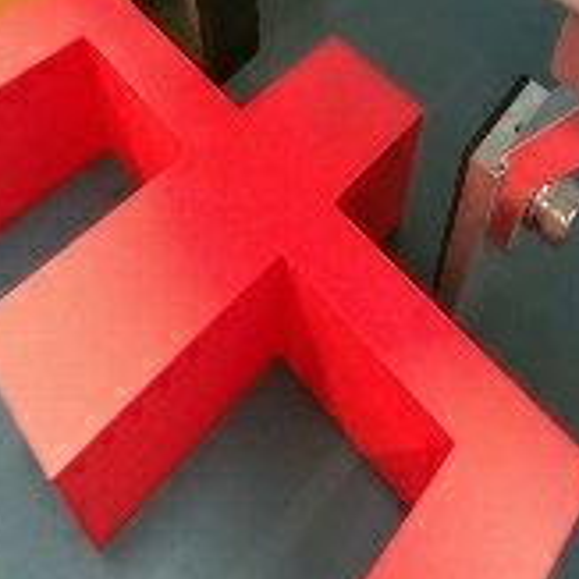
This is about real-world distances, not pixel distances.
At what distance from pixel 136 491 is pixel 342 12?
14.5 cm

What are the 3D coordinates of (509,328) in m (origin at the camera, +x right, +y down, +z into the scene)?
(0.057, 0.008, 0.141)

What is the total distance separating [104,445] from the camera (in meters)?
0.10

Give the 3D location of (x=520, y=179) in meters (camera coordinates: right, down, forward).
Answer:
(0.046, -0.017, 0.109)

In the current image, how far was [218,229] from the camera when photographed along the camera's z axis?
0.374ft

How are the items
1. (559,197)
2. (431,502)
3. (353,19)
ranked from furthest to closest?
(353,19)
(559,197)
(431,502)

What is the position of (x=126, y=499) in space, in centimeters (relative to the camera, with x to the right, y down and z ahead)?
(-3.3, 3.2, 11.2)

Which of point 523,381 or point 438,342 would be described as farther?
point 523,381

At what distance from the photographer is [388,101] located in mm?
133

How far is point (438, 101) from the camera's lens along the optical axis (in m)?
0.18

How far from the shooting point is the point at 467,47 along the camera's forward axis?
0.632ft

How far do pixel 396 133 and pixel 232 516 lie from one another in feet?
0.24

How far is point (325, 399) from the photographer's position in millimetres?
128

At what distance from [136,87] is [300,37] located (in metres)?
0.08

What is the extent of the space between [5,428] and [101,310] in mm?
41

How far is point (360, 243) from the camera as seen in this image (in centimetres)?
11.3

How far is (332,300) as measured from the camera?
0.351ft

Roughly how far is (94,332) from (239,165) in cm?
4.1

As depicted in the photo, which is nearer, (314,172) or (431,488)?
(431,488)

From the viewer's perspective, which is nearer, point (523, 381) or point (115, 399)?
point (115, 399)

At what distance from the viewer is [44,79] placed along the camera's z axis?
0.14 meters

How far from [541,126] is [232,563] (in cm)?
8.9

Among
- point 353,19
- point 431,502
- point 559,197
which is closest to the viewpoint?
point 431,502
